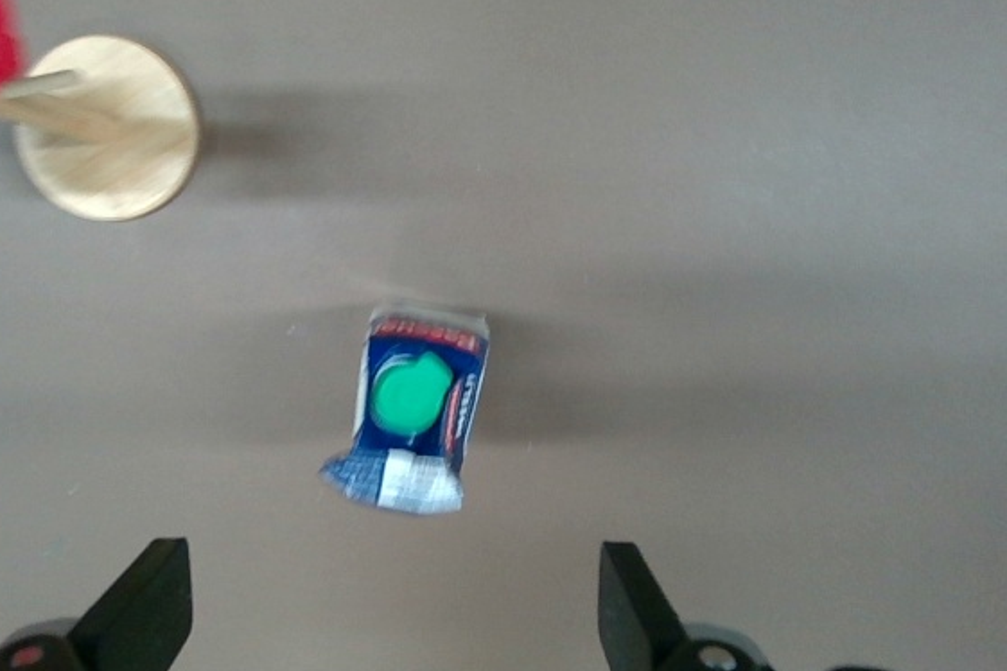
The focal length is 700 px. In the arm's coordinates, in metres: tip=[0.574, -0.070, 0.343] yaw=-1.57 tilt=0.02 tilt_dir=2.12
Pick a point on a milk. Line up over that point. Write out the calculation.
Milk: pixel (413, 406)
Where the gripper would land: (420, 425)
Error right in the image ≈ -0.002 m
Error up in the image ≈ 0.009 m
Image right, in the arm's axes = (cos(yaw), sin(yaw)) = (cos(-1.57), sin(-1.57)) = (0.001, -1.000)
Image up, in the arm's axes = (-sin(yaw), cos(yaw)) = (1.000, 0.001)
Move = error right × image right + error up × image up = -0.002 × (0.001, -1.000) + 0.009 × (1.000, 0.001) = (0.009, 0.002) m
Target = tip + move = (0.574, -0.070) + (0.009, 0.002) = (0.583, -0.068) m
Distance to move = √(0.009² + 0.002²) = 0.009 m
Lined up before the move (within 0.02 m)? 0.009 < 0.02, so yes
